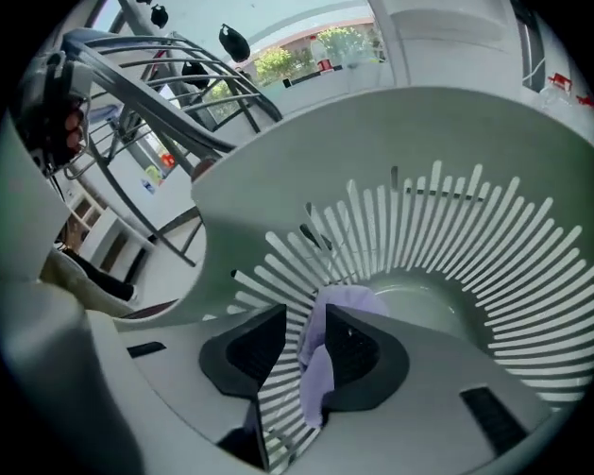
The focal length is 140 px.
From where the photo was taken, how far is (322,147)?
89 millimetres

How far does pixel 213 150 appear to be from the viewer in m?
0.197

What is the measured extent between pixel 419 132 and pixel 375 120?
0.040 meters

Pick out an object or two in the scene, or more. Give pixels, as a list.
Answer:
- lavender cloth (322, 375)
- basket (447, 232)

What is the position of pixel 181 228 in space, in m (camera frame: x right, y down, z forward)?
(-1.042, -0.085, 1.101)

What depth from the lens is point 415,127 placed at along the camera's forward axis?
0.235 ft

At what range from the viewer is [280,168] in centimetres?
9.3

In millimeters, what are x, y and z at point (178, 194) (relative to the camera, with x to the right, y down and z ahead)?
(-862, -314, 856)

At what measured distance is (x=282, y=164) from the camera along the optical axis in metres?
0.091

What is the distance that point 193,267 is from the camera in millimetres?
611

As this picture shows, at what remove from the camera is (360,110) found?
0.235 feet

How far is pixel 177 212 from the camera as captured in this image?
1.020m
